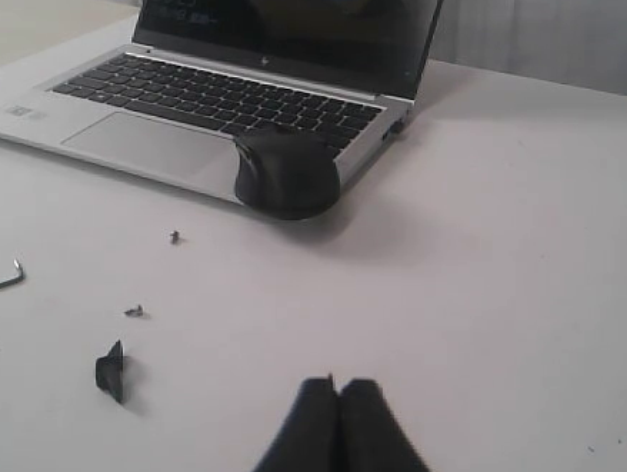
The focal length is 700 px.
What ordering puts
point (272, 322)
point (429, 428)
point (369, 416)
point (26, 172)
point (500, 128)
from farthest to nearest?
point (500, 128) → point (26, 172) → point (272, 322) → point (429, 428) → point (369, 416)

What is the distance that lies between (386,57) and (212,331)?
338mm

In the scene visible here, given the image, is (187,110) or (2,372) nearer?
(2,372)

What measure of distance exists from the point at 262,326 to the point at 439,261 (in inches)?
4.90

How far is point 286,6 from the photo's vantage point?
644 millimetres

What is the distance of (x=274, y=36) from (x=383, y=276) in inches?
12.41

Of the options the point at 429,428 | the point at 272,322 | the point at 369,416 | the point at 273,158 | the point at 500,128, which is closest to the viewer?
the point at 369,416

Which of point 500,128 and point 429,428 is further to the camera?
point 500,128

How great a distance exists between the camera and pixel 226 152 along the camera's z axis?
1.738 feet

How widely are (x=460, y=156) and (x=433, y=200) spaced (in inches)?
3.10

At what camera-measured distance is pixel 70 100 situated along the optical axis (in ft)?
1.94

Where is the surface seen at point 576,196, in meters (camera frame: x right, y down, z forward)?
(0.192, -0.029, 0.510)

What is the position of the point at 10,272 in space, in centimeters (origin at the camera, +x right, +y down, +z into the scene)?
(-17.6, 2.1, 41.7)

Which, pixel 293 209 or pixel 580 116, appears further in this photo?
pixel 580 116

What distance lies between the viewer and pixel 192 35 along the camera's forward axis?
0.67 m

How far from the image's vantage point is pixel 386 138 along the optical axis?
56.1 cm

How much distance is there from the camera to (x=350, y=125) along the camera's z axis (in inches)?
22.16

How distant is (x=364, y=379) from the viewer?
13.66 inches

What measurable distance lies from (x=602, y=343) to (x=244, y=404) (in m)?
0.19

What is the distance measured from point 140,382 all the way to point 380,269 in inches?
6.22

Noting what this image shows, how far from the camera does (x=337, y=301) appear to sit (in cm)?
40.0

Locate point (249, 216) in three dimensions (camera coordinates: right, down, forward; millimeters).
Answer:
(-43, -13, 474)

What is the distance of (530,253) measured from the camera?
44.7 centimetres
